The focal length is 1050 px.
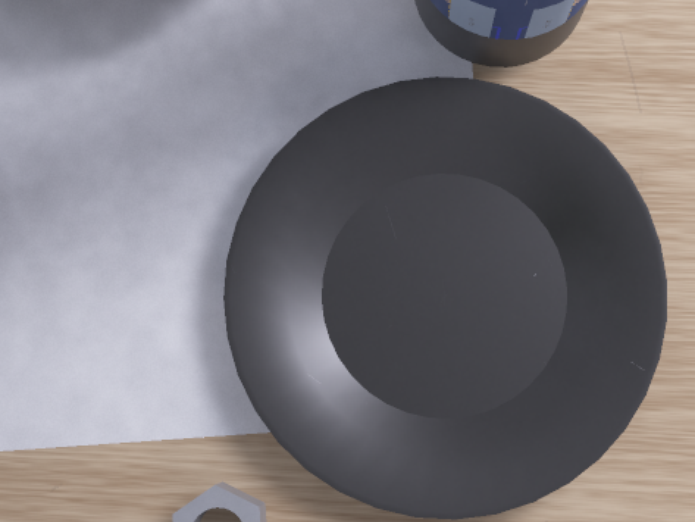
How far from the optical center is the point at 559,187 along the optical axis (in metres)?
0.493

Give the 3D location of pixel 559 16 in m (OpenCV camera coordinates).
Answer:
(0.094, -0.108, 0.458)

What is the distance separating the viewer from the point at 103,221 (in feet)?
1.682

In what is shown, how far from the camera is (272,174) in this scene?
19.38 inches

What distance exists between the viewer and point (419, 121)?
19.59 inches

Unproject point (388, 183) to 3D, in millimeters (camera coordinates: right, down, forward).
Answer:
(20, -37, 503)

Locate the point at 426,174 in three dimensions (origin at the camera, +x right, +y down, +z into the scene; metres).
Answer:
(0.038, -0.042, 0.503)

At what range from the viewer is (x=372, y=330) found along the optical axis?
1.622ft

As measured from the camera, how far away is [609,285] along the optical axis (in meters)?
0.484

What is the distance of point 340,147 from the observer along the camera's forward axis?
1.631 feet

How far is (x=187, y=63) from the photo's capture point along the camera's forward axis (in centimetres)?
52.1

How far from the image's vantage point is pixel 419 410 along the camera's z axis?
488mm
